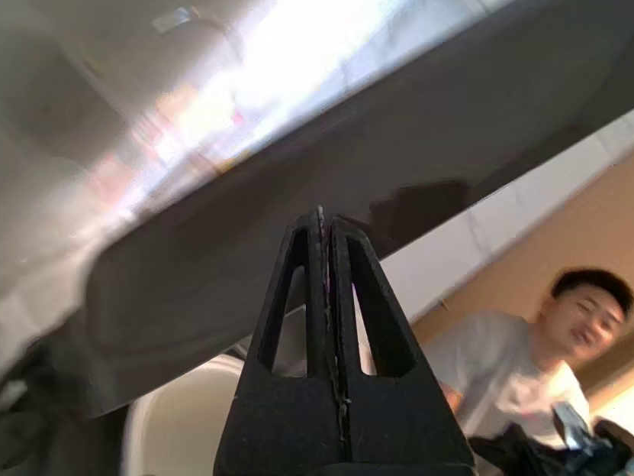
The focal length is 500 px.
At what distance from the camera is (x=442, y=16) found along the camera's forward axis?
932 mm

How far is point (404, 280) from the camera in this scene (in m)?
1.425

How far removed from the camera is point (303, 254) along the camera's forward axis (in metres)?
0.120

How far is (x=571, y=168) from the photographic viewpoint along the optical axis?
1344 millimetres

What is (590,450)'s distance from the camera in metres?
0.614
